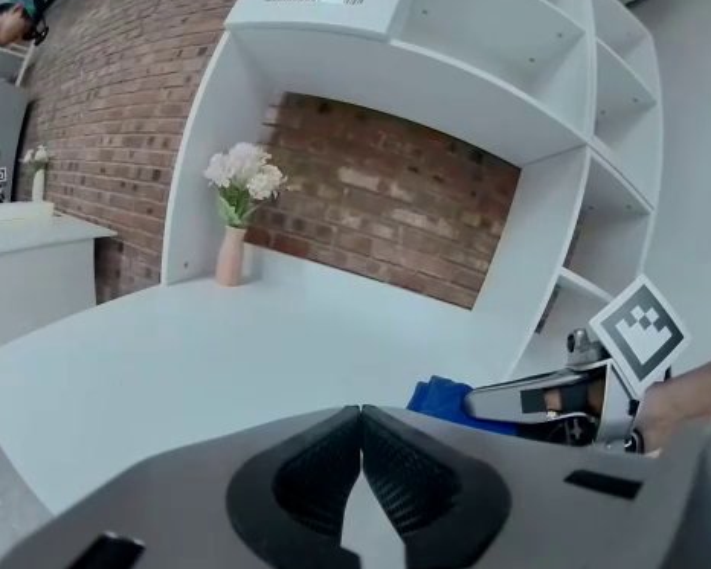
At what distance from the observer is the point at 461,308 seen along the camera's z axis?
60.0 cm

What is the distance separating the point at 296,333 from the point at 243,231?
0.852ft

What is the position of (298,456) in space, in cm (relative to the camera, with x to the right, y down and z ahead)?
(-1.8, 5.4, 6.2)

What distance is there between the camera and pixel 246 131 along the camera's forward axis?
0.464 metres

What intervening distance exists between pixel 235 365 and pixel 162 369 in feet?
0.284

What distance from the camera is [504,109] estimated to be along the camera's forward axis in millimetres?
325

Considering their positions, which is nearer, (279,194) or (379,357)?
(379,357)

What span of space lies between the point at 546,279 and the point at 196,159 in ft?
2.261

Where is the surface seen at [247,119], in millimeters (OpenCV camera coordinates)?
(-251, -386, 449)

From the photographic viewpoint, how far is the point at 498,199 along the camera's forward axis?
1.977 ft

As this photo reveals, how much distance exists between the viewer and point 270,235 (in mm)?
657

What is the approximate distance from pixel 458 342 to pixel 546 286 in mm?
274

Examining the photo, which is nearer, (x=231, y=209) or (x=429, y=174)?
(x=231, y=209)

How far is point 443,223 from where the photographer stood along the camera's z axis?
24.78 inches

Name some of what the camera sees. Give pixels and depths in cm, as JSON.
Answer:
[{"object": "cloth", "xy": [441, 397], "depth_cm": 20.2}]

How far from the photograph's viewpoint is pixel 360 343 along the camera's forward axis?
0.419m

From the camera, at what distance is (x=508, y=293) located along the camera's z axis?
0.463m

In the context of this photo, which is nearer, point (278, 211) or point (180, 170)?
point (180, 170)
